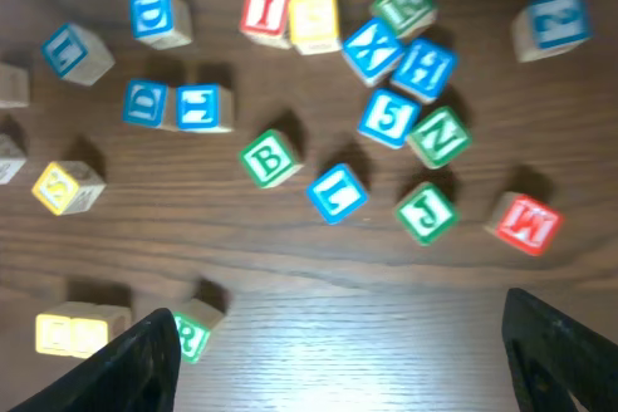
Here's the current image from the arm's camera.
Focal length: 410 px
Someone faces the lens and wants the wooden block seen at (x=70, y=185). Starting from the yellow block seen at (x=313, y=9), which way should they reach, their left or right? Right.
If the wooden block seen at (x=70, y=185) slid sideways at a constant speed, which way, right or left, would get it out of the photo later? Right.
